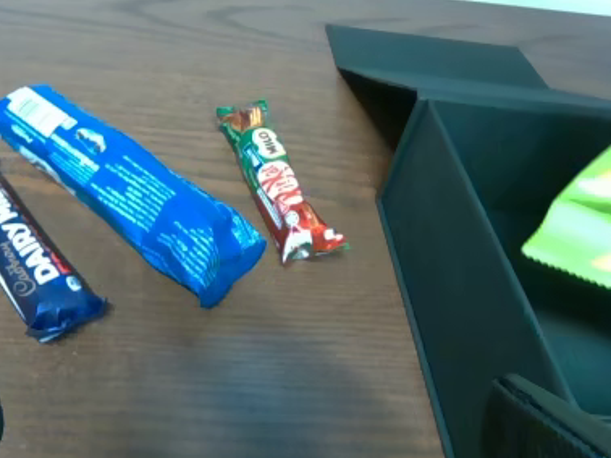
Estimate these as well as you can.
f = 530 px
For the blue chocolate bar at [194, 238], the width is 1.7 inches.
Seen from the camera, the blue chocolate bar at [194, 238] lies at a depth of 10.1 inches.
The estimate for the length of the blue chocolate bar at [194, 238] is 6.6 inches.
